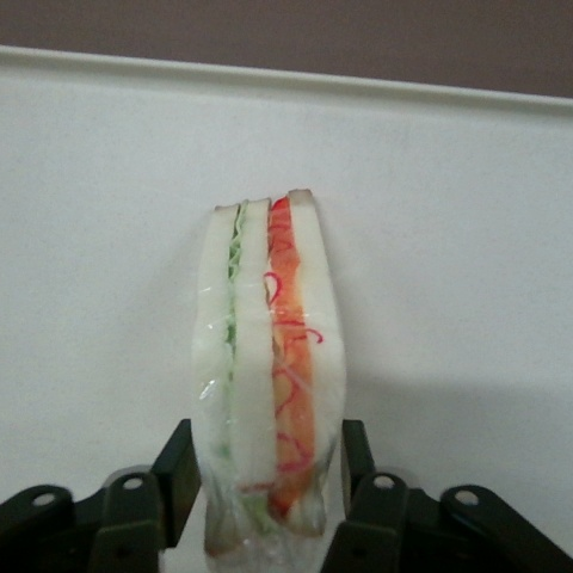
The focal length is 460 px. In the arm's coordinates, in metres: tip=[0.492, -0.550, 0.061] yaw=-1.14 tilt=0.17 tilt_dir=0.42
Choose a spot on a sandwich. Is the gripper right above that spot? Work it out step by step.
Sandwich: at (269, 369)
Spot straight below the gripper: (274, 441)
Gap right in the picture ≈ 0.001 m
Gap up in the picture ≈ 0.028 m
Picture right, in the arm's axes = (cos(yaw), sin(yaw)) = (cos(-1.14), sin(-1.14)) = (0.418, -0.909)
Picture up, in the arm's axes = (-sin(yaw), cos(yaw)) = (0.909, 0.418)
Move = gap right × picture right + gap up × picture up = 0.001 × (0.418, -0.909) + 0.028 × (0.909, 0.418) = (0.026, 0.011) m
New position = tip + move = (0.492, -0.550) + (0.026, 0.011) = (0.518, -0.539) m
Length of the move = √(0.026² + 0.011²) = 0.028 m
Lined up (within 0.02 m)? 0.028 ≥ 0.02, so no
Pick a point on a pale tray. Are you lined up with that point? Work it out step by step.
Pale tray: at (519, 239)
Spot straight below the gripper: (274, 441)
Gap right in the picture ≈ 0.116 m
Gap up in the picture ≈ 0.077 m
Picture right, in the arm's axes = (cos(yaw), sin(yaw)) = (cos(-1.14), sin(-1.14)) = (0.418, -0.909)
Picture up, in the arm's axes = (-sin(yaw), cos(yaw)) = (0.909, 0.418)
Move = gap right × picture right + gap up × picture up = 0.116 × (0.418, -0.909) + 0.077 × (0.909, 0.418) = (0.118, -0.073) m
New position = tip + move = (0.492, -0.550) + (0.118, -0.073) = (0.610, -0.623) m
Length of the move = √(0.118² + (-0.073)²) = 0.139 m
Lined up (within 0.02 m)? 0.139 ≥ 0.02, so no
